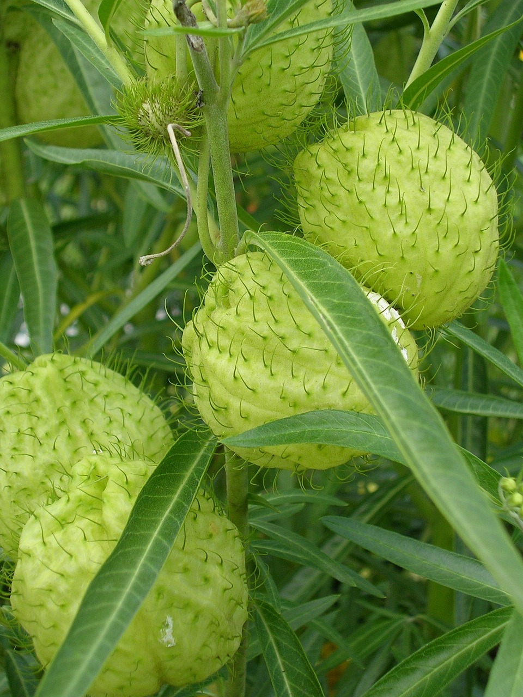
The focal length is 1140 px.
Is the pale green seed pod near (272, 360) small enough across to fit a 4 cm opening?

No.

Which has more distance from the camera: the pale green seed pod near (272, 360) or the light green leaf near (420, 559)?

light green leaf

